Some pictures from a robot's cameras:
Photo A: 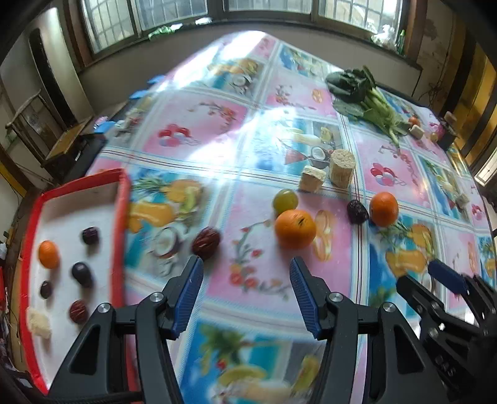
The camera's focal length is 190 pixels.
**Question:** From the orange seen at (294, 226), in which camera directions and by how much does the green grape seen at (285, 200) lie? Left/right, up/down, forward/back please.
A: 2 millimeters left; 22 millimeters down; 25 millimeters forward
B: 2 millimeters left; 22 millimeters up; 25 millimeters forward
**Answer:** B

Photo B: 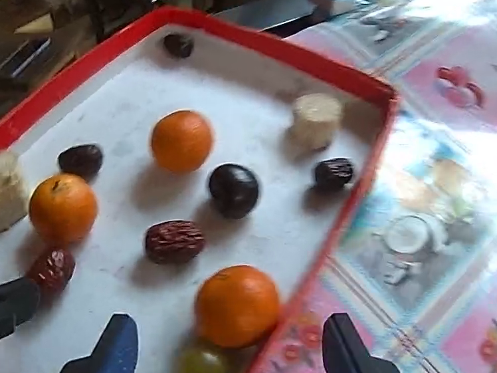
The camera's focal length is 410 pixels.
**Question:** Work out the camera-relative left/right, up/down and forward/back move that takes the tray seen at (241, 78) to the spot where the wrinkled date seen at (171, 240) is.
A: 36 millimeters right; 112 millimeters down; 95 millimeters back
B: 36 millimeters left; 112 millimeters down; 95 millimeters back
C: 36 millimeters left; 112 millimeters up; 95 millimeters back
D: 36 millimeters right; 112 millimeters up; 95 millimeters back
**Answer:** B

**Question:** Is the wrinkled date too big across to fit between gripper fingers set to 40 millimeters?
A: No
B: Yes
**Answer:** A

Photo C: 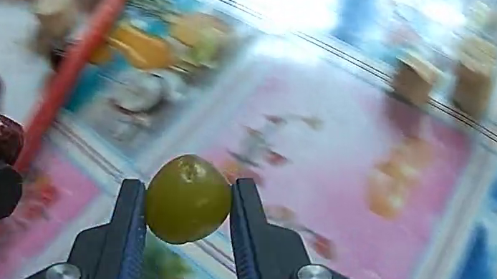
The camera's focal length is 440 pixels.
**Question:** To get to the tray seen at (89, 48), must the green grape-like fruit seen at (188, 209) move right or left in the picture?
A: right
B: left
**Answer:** B

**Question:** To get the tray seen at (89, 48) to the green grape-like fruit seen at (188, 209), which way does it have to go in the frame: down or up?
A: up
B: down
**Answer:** B

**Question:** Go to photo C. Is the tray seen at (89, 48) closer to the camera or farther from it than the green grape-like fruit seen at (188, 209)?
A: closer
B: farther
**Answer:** B

